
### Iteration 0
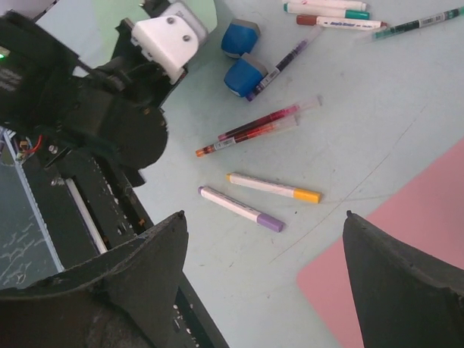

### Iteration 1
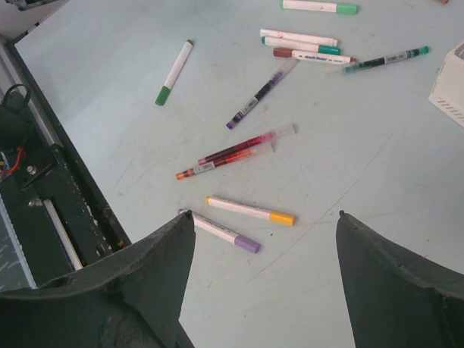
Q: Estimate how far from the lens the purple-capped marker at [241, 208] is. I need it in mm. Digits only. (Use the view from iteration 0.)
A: 403
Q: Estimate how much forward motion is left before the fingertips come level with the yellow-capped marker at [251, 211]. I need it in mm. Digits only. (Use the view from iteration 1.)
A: 153
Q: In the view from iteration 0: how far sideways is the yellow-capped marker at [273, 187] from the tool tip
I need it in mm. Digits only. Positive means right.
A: 9
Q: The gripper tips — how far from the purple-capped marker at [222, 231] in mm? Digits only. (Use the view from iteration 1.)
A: 279
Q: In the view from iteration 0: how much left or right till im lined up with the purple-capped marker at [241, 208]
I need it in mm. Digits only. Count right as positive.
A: -30
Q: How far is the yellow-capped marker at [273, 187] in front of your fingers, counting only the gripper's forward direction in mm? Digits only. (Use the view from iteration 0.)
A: 164
